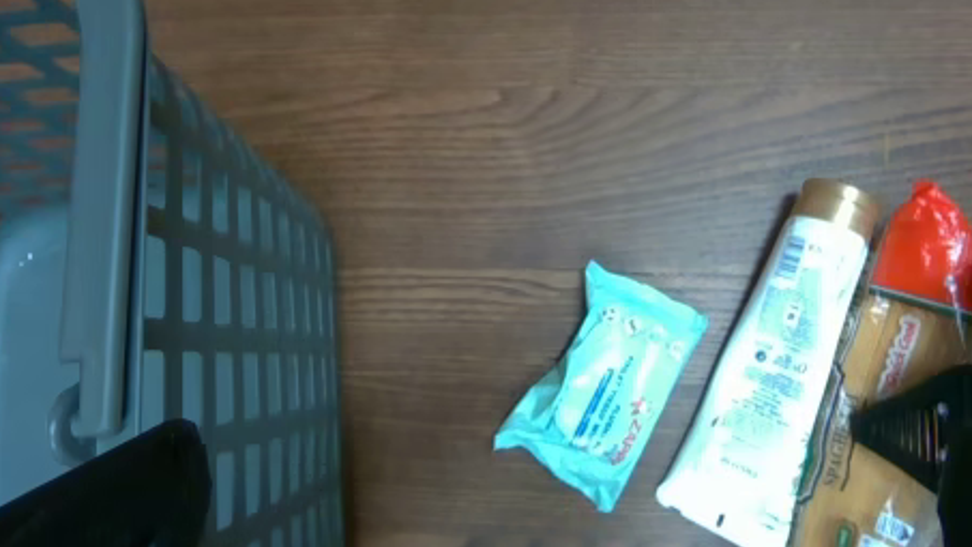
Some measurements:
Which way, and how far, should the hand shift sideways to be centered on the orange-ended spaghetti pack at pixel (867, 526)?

right by 16.4 cm

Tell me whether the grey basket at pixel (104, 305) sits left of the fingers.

yes

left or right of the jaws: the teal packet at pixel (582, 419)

right

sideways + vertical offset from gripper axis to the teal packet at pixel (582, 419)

right by 1.1 cm / down by 20.9 cm

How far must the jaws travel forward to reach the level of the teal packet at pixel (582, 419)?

roughly 23.6 cm

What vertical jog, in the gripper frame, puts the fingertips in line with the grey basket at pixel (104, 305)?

down by 2.2 cm

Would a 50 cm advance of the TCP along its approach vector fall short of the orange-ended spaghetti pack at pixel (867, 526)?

no

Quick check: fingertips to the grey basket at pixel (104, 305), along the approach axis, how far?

roughly 7.1 cm

